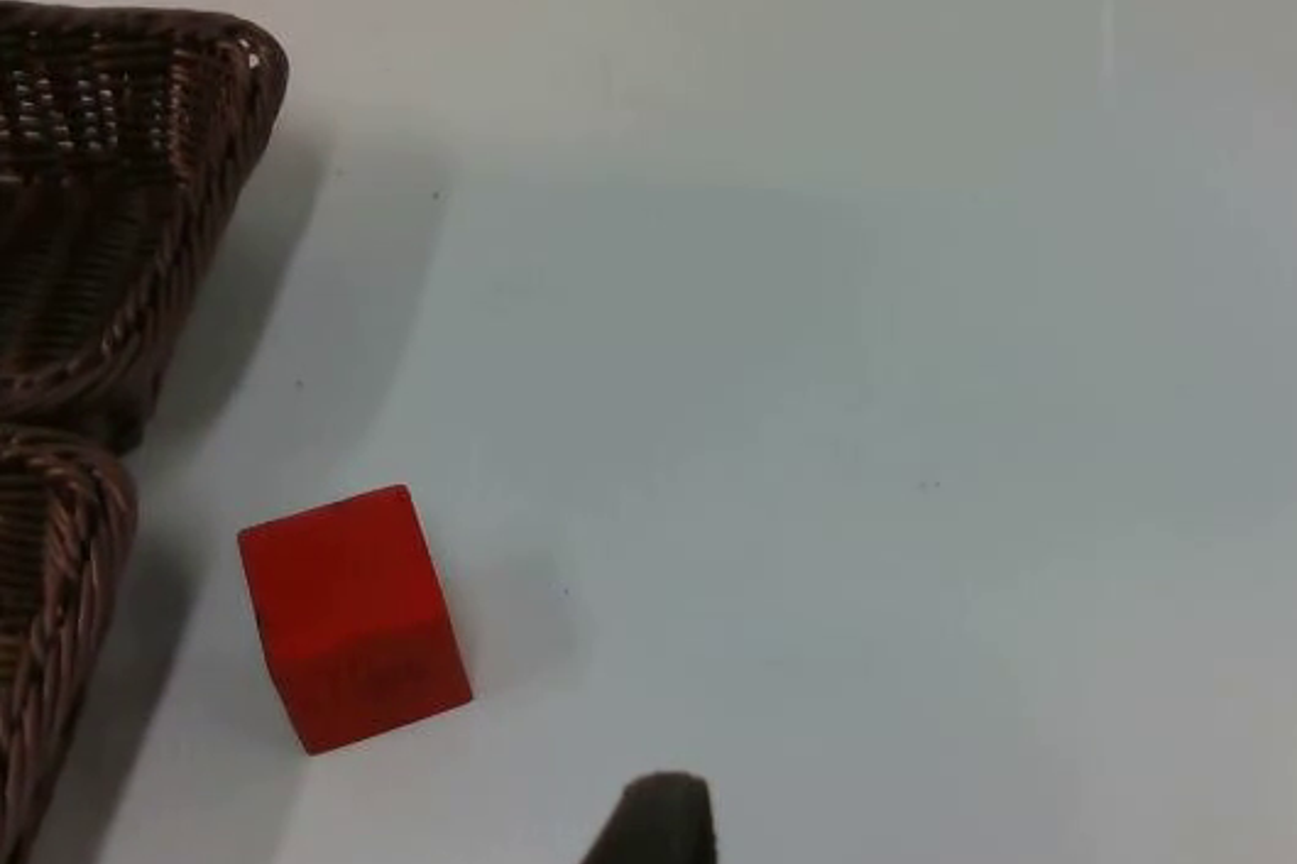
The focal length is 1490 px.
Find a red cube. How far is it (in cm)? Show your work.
Pixel: (356, 615)
Edge pixels: (319, 508), (386, 731)
Span in pixels = √((386 − 319)² + (731 − 508)²) = 233 px
Real span ≈ 6.6 cm
Distance from the camera = focal length × real span / span in pixels = 1490 × 6.6 / 233 = 42.2 cm
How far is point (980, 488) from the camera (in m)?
0.488
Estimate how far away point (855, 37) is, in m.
0.652
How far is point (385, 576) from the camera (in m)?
0.407
